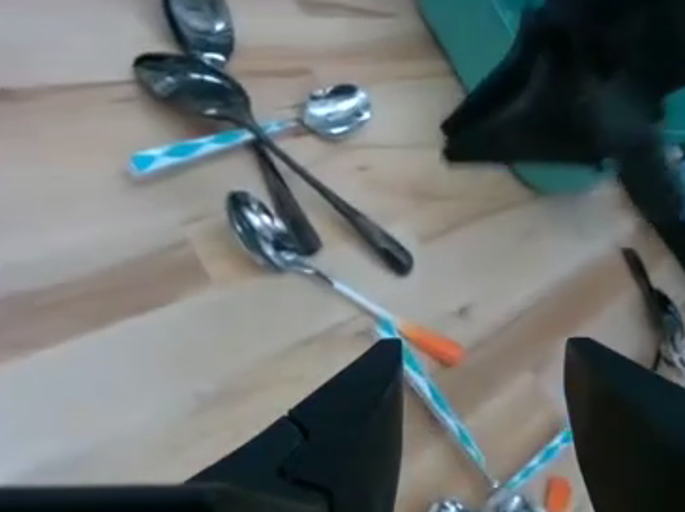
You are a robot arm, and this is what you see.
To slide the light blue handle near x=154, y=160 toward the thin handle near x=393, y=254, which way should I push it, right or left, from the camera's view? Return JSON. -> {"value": "right"}
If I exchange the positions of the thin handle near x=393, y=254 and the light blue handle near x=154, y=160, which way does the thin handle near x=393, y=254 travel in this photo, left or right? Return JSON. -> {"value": "left"}
